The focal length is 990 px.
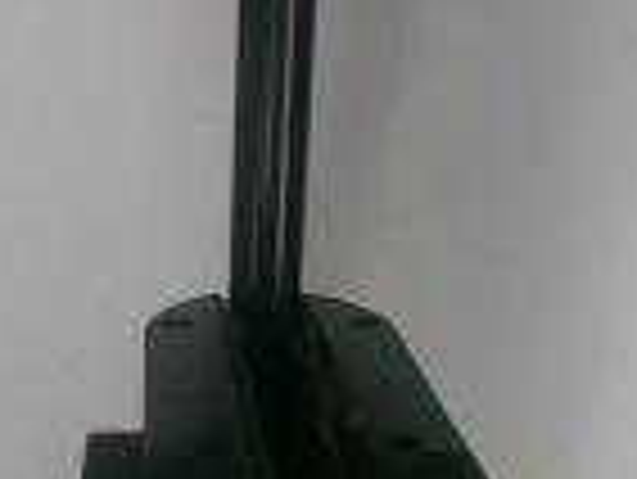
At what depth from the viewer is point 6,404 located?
22.5 cm

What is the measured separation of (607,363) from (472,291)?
0.043 m

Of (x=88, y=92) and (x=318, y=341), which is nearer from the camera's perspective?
(x=318, y=341)

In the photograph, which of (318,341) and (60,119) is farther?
(60,119)

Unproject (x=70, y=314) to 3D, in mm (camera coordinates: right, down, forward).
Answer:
(-58, 17, 225)

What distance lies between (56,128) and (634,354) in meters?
0.156

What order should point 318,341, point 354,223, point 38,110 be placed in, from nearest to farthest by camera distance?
point 318,341 < point 38,110 < point 354,223

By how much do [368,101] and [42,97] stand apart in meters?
0.075

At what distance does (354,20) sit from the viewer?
0.231 m

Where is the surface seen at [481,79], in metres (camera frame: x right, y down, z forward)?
(0.037, -0.037, 0.241)

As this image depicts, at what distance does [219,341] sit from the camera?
8.8 cm

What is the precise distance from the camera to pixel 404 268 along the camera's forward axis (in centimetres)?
24.4

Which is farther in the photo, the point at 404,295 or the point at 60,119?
the point at 404,295

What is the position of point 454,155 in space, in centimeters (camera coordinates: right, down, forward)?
(3.1, -1.9, 24.3)

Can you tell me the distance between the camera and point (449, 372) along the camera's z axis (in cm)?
25.2

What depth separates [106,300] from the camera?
0.227 metres

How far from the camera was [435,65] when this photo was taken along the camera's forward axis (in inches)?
9.36

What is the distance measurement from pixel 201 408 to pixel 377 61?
0.546 ft

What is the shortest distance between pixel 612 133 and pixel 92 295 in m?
0.131

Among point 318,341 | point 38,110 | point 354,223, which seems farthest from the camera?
point 354,223

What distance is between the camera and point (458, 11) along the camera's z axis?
0.777ft

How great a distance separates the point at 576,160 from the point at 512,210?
0.019m

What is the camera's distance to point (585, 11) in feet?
0.803
